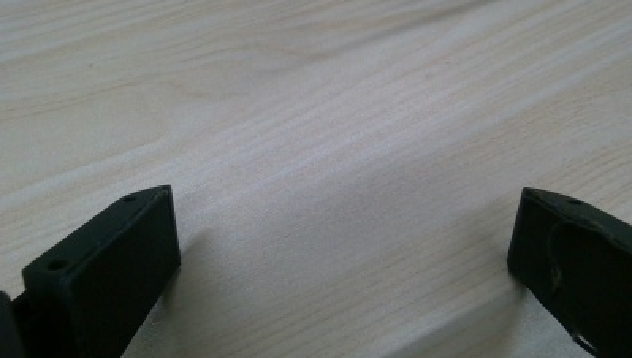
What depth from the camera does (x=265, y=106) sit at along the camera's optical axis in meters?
0.125

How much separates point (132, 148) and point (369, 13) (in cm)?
10.9

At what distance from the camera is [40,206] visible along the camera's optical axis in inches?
4.25

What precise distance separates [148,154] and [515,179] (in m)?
0.123

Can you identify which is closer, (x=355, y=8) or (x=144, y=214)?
(x=144, y=214)

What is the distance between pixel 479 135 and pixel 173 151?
106 mm

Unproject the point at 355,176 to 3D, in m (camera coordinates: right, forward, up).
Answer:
(0.013, 0.113, 0.001)

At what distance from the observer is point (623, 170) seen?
0.115 meters

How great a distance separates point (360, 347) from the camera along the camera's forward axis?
0.092 m

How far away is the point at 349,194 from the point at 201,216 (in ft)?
0.154

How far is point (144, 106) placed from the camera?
0.125 metres

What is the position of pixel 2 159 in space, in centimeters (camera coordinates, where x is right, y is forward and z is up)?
(-10.7, 11.5, 0.7)

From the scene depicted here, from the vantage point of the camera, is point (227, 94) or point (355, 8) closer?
point (227, 94)

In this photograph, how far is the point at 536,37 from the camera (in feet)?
0.464

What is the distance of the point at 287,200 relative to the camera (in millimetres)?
110

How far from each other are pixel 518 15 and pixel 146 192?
0.160 meters

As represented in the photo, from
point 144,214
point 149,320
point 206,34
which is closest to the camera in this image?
point 144,214

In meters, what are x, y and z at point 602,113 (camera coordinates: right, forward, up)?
(0.104, 0.125, 0.024)

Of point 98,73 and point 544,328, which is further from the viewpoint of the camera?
point 98,73

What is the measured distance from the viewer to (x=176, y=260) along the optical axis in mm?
98

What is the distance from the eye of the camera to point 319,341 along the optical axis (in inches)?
3.63

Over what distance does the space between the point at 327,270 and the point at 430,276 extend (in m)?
0.030

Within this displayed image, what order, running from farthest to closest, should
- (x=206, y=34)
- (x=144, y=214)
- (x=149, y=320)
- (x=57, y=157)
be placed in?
1. (x=206, y=34)
2. (x=57, y=157)
3. (x=149, y=320)
4. (x=144, y=214)
